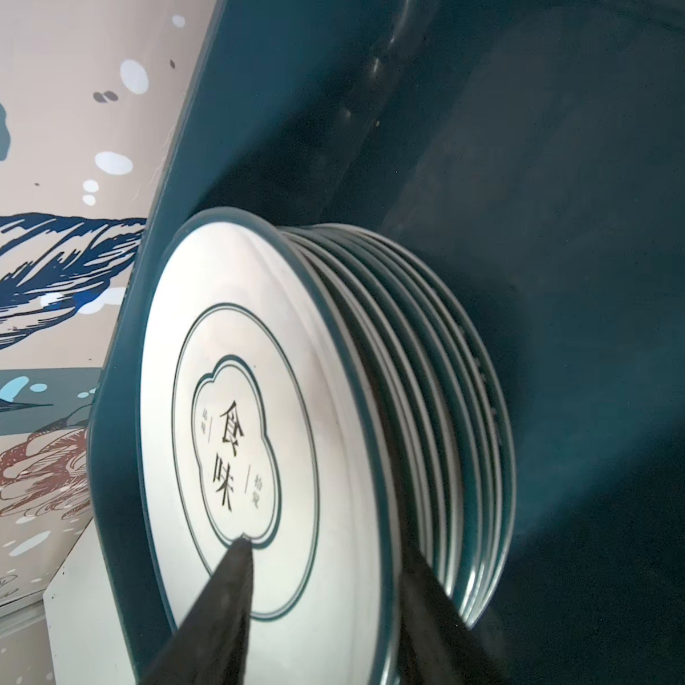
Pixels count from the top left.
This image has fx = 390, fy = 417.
What is the forward (approach-axis) distance from the jaw tips to the top plate near [251, 415] (cm)? Leave out the unit. 5.9
The top plate near [251, 415]: left or right of the hand? left
